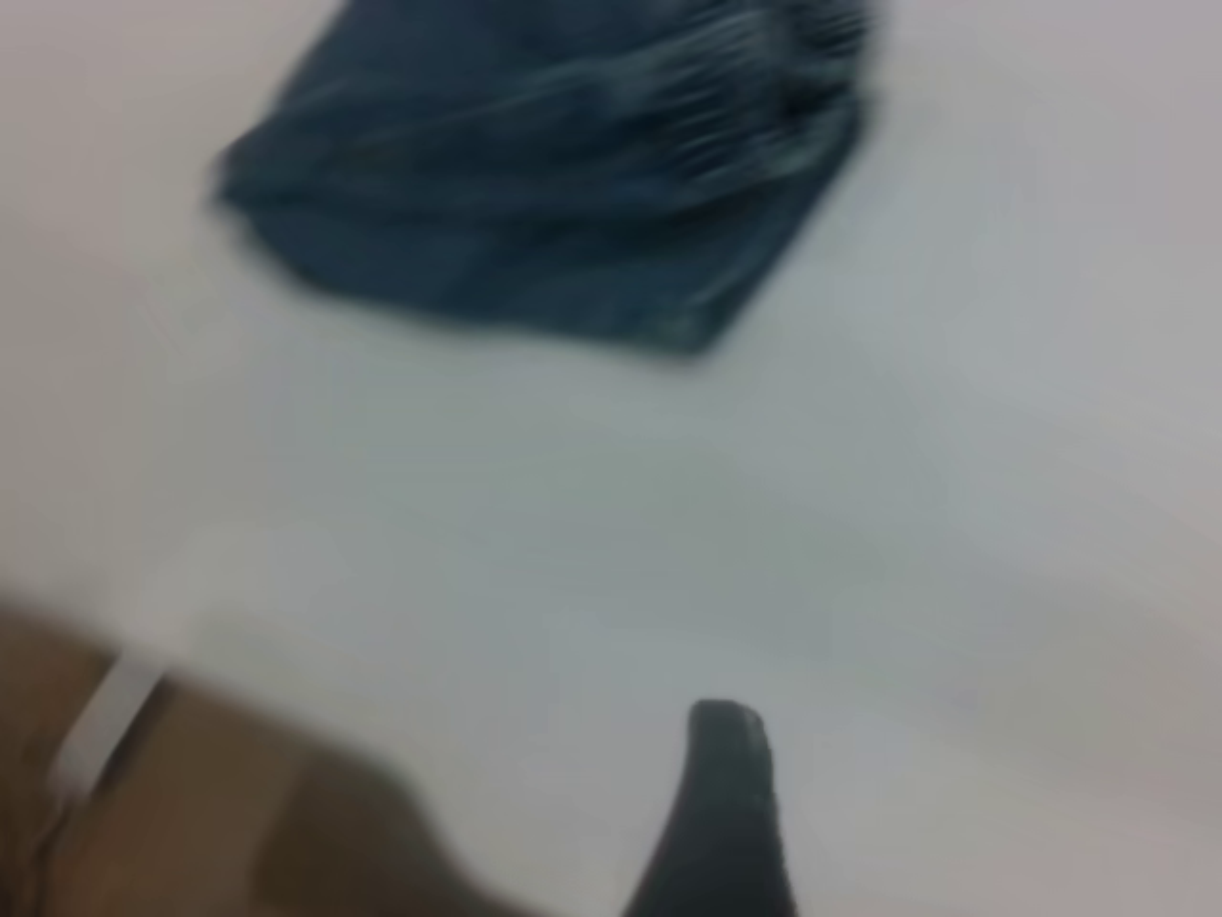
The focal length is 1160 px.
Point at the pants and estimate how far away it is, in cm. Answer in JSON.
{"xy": [554, 172], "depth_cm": 51.7}
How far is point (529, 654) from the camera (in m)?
0.451
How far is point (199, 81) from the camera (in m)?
0.635
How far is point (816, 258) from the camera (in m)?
0.536
